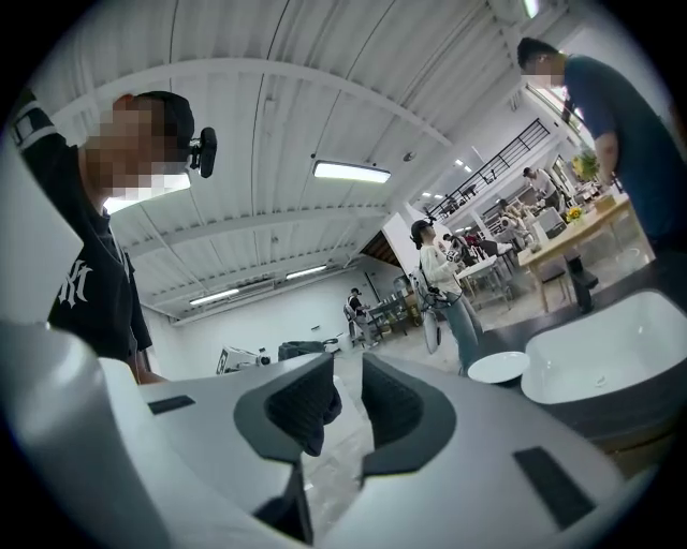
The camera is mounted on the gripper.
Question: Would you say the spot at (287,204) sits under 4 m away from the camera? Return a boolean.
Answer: True

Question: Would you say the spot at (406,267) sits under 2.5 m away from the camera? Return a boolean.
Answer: False

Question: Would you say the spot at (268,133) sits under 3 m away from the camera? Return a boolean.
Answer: True

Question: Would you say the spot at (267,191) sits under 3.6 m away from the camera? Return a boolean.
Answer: True

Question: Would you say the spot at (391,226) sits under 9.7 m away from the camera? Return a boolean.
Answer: True

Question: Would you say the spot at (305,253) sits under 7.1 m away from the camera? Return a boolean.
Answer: True

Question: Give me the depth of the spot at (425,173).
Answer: I'd estimate 2.74 m.

